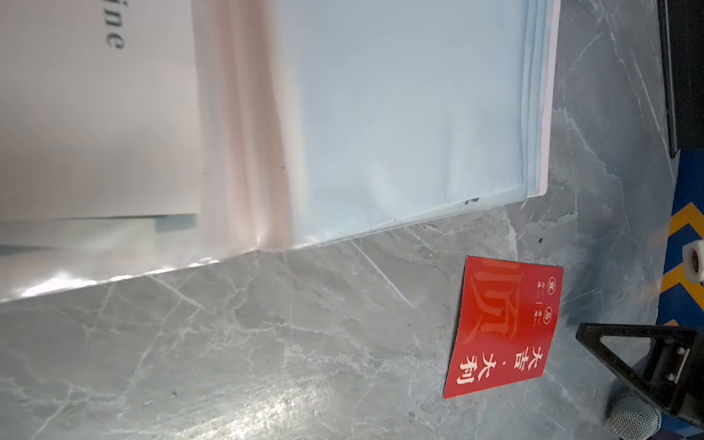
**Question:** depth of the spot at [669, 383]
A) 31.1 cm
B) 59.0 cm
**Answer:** A) 31.1 cm

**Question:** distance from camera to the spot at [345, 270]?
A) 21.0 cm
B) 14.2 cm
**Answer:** A) 21.0 cm

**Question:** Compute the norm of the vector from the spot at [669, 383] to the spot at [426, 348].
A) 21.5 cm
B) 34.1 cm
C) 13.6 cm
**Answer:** A) 21.5 cm

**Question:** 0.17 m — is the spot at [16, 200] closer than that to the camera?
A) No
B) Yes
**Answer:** B) Yes

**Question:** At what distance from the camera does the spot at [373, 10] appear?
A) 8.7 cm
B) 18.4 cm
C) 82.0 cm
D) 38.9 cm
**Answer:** B) 18.4 cm

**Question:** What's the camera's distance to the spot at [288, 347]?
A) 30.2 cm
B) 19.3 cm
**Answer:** B) 19.3 cm

